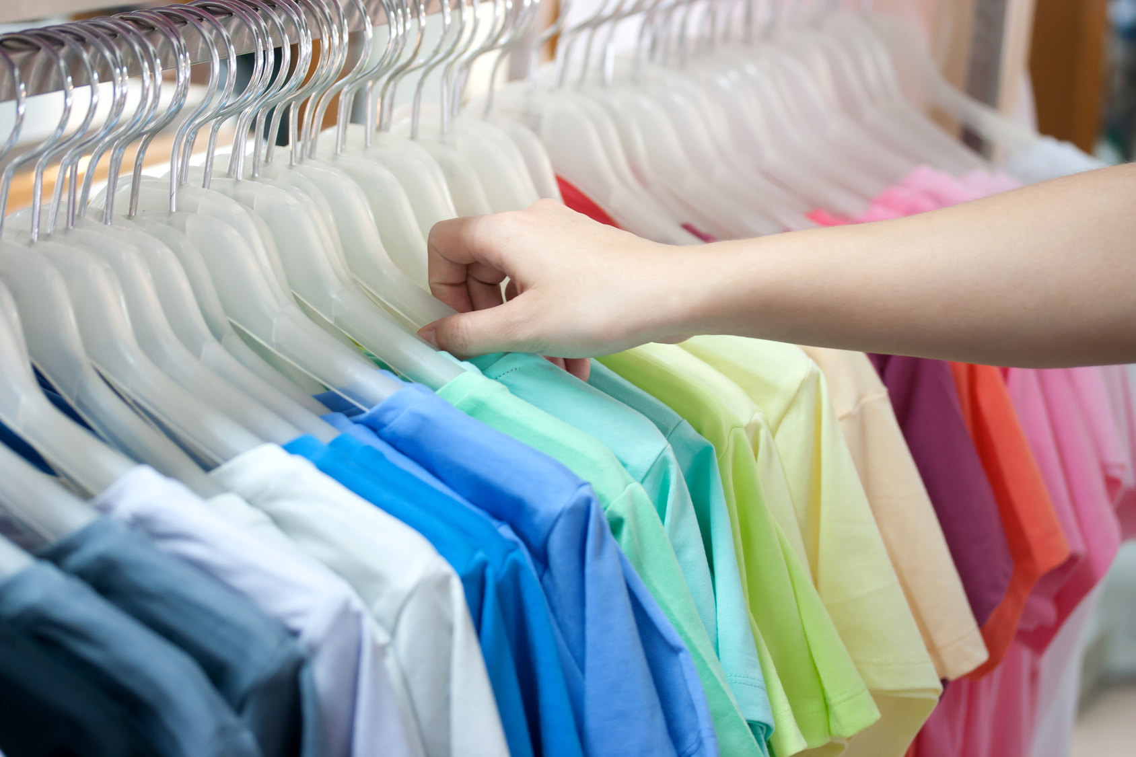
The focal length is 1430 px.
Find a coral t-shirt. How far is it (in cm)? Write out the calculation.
Location: (1010, 499)
Edge pixels: (992, 367), (1001, 661)
Span in the image = sqrt((1001 - 992)**2 + (661 - 367)**2) = 294 px
True span ~ 19.2 cm
Distance from the camera = focal length * true span / span in the image = 1430 * 19.2 / 294 = 93.4 cm
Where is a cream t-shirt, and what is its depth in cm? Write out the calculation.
Location: (903, 511)
Edge pixels: (833, 349), (967, 672)
Span in the image = sqrt((967 - 833)**2 + (672 - 349)**2) = 350 px
True span ~ 20.9 cm
Distance from the camera = focal length * true span / span in the image = 1430 * 20.9 / 350 = 85.4 cm
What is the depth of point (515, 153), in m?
0.877
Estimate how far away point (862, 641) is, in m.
0.808
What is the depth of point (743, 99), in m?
1.054
